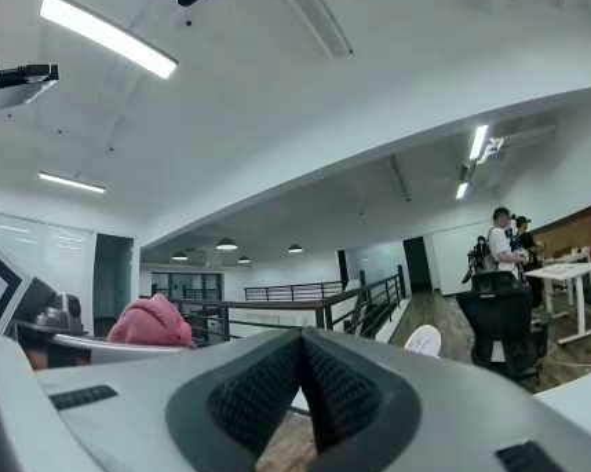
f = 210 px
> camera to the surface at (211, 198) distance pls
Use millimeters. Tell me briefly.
From the lens, the surface at (211, 198) is about 2668 millimeters away.
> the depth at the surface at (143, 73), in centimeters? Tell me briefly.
Measured from the camera, the surface at (143, 73) is 172.4 centimeters away.
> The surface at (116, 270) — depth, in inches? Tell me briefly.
The surface at (116, 270) lies at roughly 169.6 inches from the camera.
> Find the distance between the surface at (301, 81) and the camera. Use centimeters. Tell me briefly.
Looking through the camera, the surface at (301, 81) is about 199.0 centimeters away.
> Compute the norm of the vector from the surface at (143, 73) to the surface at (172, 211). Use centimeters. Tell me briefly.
The real-world distance between the surface at (143, 73) and the surface at (172, 211) is approximately 227.3 centimeters.
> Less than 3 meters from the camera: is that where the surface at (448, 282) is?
no
